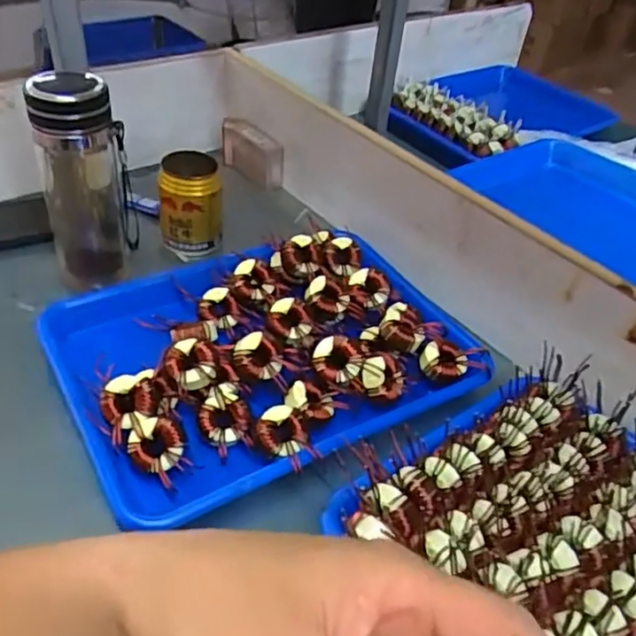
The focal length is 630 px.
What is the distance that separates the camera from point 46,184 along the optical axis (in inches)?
29.19

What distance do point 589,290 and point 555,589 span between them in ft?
0.777

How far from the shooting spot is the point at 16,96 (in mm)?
665

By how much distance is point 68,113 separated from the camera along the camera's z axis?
1.663 ft

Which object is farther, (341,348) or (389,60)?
(389,60)

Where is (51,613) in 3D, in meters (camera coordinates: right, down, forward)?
(-0.095, 0.106, 0.227)

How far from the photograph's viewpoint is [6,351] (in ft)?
1.876

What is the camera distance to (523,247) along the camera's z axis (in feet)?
1.790

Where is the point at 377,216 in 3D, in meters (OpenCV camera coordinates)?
(0.062, -0.105, 0.655)

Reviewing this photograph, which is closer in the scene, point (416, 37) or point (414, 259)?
point (414, 259)

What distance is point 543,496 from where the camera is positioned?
418 millimetres

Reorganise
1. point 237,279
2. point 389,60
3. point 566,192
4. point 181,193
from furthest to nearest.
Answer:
point 389,60
point 566,192
point 181,193
point 237,279

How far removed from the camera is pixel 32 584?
236 millimetres

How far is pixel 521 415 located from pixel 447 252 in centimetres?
20.1

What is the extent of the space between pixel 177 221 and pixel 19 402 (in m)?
0.234

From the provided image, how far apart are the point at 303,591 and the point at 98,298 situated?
433 mm

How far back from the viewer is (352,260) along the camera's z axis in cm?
63.7

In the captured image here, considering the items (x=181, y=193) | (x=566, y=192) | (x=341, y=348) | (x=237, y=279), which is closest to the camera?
(x=341, y=348)

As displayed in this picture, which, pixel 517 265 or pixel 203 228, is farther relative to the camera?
pixel 203 228

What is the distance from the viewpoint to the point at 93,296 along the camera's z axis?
1.886 ft

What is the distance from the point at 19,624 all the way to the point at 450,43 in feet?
3.362

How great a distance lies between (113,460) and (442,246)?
1.175 feet

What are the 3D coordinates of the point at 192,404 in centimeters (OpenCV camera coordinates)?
(-9.8, 6.7, 49.3)
